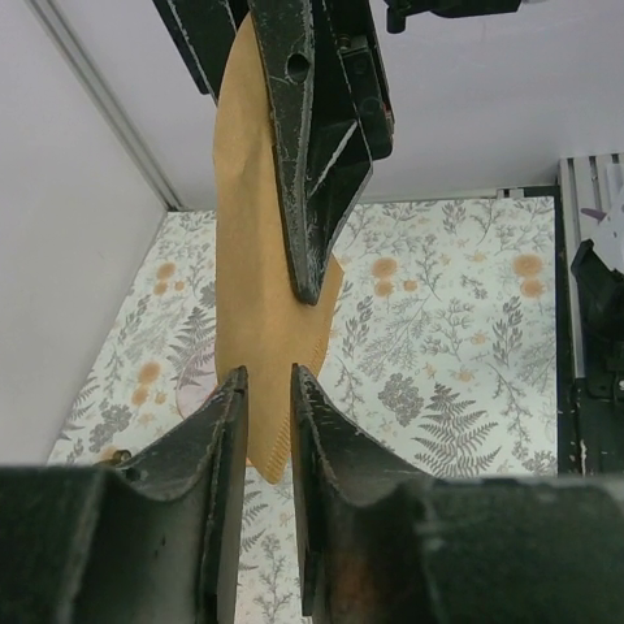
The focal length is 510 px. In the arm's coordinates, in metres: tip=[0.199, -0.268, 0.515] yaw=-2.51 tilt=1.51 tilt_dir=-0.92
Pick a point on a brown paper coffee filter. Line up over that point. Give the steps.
Brown paper coffee filter: pixel (268, 332)
Going straight down, the gripper lands at: (444, 603)
Offset right in the picture ≈ -0.002 m
Offset up in the picture ≈ 0.021 m
Picture right, in the arm's axes = (cos(yaw), sin(yaw)) = (cos(-2.51), sin(-2.51)) = (-0.807, -0.590)
Picture up, in the arm's axes = (-sin(yaw), cos(yaw)) = (0.590, -0.807)
Move = offset right · picture right + offset up · picture up = -0.002 · (-0.807, -0.590) + 0.021 · (0.590, -0.807) = (0.014, -0.016) m
Target = tip + move = (0.199, -0.268) + (0.014, -0.016) = (0.213, -0.284) m
Length of the move = √(0.014² + (-0.016)²) = 0.021 m
Lined up to begin with (within 0.02 m)? 0.021 ≥ 0.02, so no
